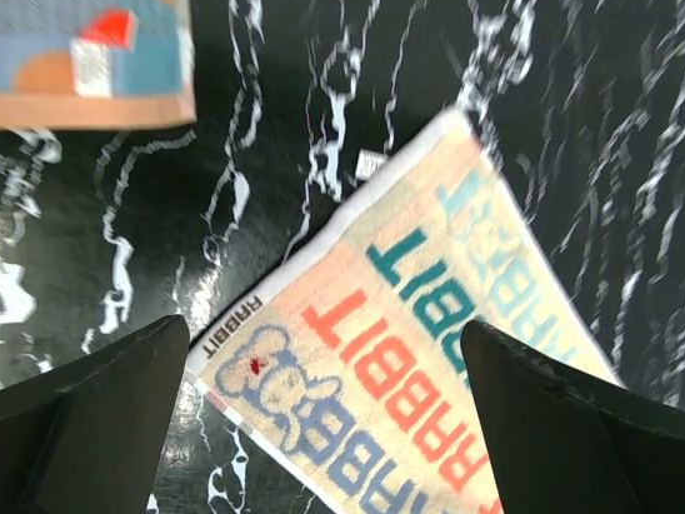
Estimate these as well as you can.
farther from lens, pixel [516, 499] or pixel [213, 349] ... pixel [213, 349]
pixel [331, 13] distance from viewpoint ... 29 cm
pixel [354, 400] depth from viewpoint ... 33 cm
